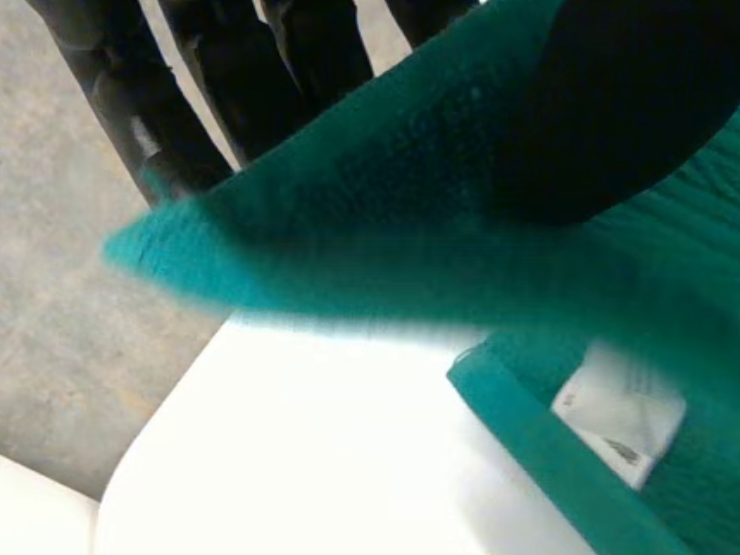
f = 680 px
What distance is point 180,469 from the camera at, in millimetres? 483
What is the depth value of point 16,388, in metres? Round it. 0.57
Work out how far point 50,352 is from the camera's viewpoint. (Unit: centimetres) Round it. 57
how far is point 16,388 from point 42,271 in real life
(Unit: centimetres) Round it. 10
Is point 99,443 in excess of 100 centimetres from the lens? no
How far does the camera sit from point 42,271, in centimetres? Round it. 55
